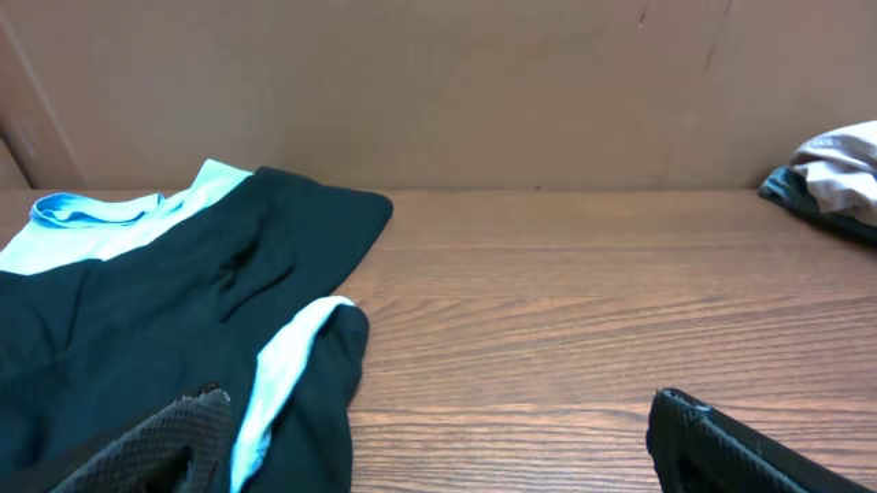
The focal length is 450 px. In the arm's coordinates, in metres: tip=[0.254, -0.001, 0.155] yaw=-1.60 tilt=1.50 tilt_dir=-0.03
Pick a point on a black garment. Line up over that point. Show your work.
Black garment: pixel (147, 323)
Spot straight below the gripper: below the image
Gap right in the image ≈ -0.206 m
Gap up in the image ≈ 0.180 m
Image right, in the arm's axes = (cos(yaw), sin(yaw)) = (cos(-1.60), sin(-1.60)) = (-0.029, -1.000)
Image up, in the arm's axes = (-sin(yaw), cos(yaw)) = (1.000, -0.029)
Move = gap right · image right + gap up · image up = -0.206 · (-0.029, -1.000) + 0.180 · (1.000, -0.029) = (0.186, 0.201) m
Goal = tip + move = (0.254, -0.001) + (0.186, 0.201) = (0.440, 0.200) m
Distance to move = √(0.186² + 0.201²) = 0.274 m
Lined up before the move (within 0.02 m)? 0.274 ≥ 0.02, so no
